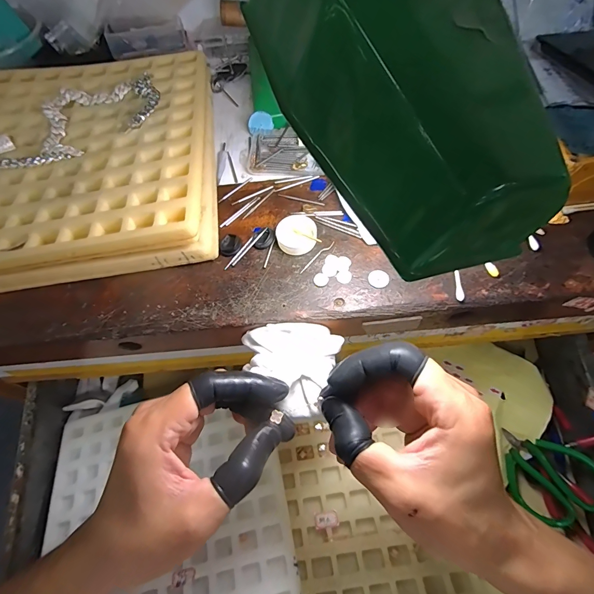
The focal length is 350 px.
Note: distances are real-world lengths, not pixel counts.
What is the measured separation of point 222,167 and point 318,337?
192 millimetres

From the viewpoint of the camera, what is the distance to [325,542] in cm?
35.2

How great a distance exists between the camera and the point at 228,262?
27.9cm

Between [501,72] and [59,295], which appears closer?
[501,72]

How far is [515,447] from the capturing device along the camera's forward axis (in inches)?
15.71

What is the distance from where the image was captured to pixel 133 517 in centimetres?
18.3

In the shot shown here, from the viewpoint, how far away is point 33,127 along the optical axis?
330 millimetres

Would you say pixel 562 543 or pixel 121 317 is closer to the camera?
pixel 562 543

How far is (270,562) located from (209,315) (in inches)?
9.59

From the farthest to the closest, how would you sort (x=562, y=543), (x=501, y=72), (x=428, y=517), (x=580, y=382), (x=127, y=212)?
(x=580, y=382) → (x=127, y=212) → (x=562, y=543) → (x=428, y=517) → (x=501, y=72)

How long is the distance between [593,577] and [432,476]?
0.11 meters

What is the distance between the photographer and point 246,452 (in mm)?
209

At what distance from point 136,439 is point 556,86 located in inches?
16.55

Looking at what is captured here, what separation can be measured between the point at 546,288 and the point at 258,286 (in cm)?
20.9

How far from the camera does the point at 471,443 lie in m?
0.18

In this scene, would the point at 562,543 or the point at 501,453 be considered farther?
the point at 501,453

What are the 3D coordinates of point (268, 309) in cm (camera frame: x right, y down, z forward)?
(-2.2, 0.9, 25.8)

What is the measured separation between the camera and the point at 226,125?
36.1 centimetres

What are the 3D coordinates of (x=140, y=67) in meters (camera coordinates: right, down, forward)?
(-0.169, -0.248, 0.359)

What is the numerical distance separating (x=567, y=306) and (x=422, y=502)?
190 millimetres

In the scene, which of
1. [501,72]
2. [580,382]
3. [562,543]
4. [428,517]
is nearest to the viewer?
[501,72]

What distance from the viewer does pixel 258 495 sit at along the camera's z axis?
0.36 m

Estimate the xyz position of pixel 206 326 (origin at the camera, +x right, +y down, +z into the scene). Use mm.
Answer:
(-68, 22, 256)
